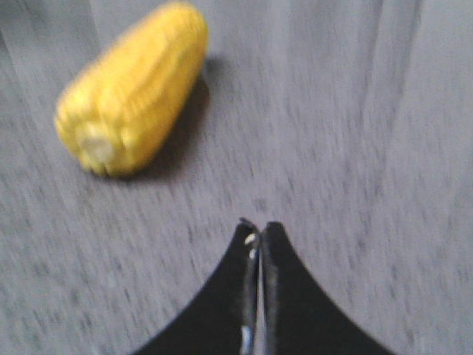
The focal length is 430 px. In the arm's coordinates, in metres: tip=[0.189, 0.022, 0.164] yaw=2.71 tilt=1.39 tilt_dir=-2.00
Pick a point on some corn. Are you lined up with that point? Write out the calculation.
Corn: pixel (133, 87)
Going straight down, the gripper lands: below the image
Error right in the image ≈ -0.061 m
Error up in the image ≈ 0.108 m
Image right, in the arm's axes = (cos(yaw), sin(yaw)) = (cos(2.71), sin(2.71)) = (-0.908, 0.418)
Image up, in the arm's axes = (-sin(yaw), cos(yaw)) = (-0.418, -0.908)
Move = error right · image right + error up · image up = -0.061 · (-0.908, 0.418) + 0.108 · (-0.418, -0.908) = (0.010, -0.124) m
Goal = tip + move = (0.189, 0.022) + (0.010, -0.124) = (0.199, -0.102) m
Length of the move = √(0.010² + (-0.124)²) = 0.124 m
Lined up (within 0.02 m)? 0.124 ≥ 0.02, so no
